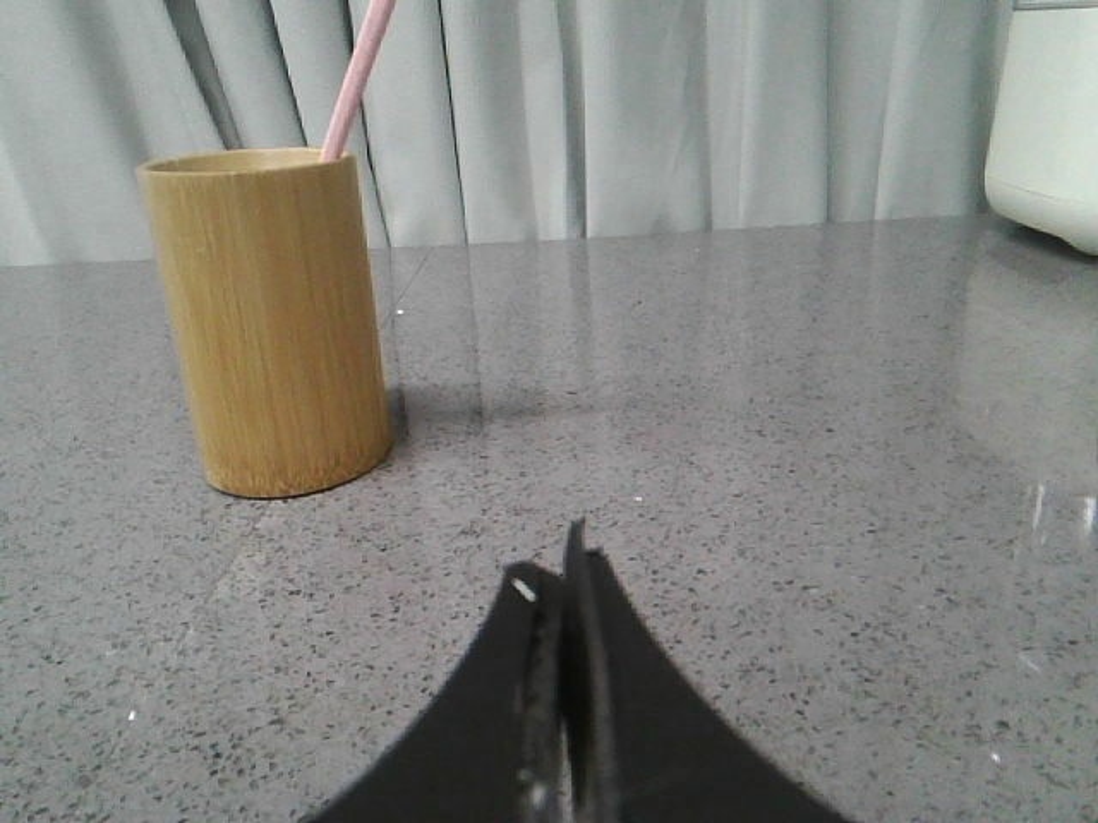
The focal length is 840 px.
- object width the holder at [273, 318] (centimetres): 7.6
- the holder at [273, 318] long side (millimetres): 149
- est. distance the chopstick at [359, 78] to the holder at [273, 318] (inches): 3.7
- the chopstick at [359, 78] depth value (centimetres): 31.2
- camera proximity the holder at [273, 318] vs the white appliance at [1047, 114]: holder
